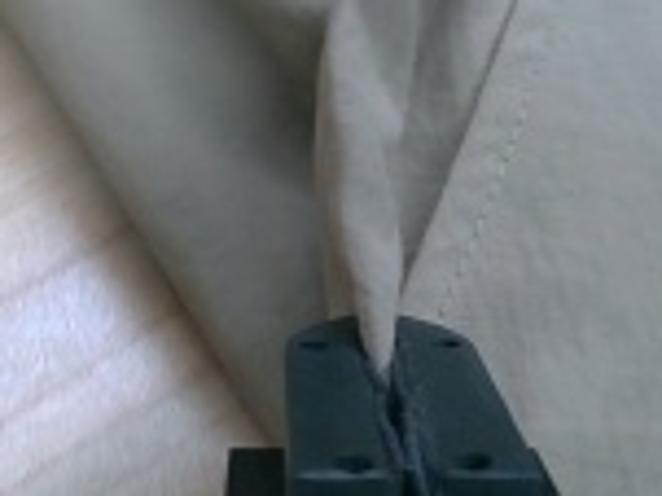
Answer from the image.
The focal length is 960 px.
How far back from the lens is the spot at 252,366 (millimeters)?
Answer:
121 mm
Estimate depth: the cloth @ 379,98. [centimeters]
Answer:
14.2 cm
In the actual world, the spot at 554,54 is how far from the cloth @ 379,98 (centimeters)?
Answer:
3.1 cm
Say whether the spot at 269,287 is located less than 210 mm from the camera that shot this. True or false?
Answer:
True
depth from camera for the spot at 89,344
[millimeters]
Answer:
133 mm
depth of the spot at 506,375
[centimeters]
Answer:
11.7 cm
